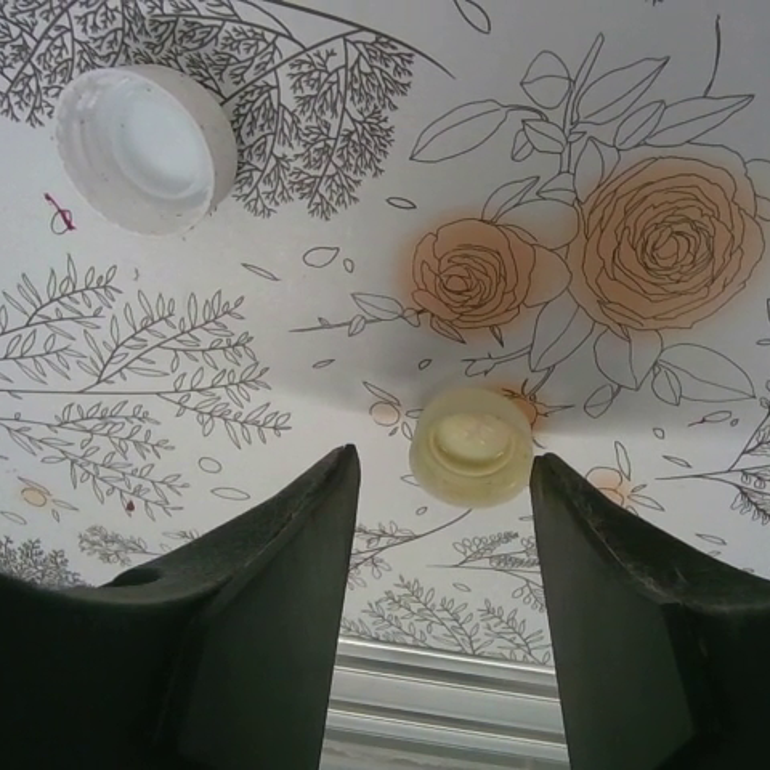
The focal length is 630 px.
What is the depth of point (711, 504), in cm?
16.8
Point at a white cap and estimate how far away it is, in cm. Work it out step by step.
Location: (143, 148)
Edge pixels: (64, 164), (233, 135)
Span in the image = √((233 − 64)² + (164 − 135)²) = 171 px
Real span ≈ 3.3 cm
Distance = focal length × real span ÷ span in the image = 630 × 3.3 ÷ 171 = 12.2 cm
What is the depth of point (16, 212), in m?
0.14
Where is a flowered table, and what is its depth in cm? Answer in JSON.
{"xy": [737, 97], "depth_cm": 11.5}
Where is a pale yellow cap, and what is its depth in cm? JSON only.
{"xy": [472, 446], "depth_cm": 15.7}
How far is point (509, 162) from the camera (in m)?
0.12
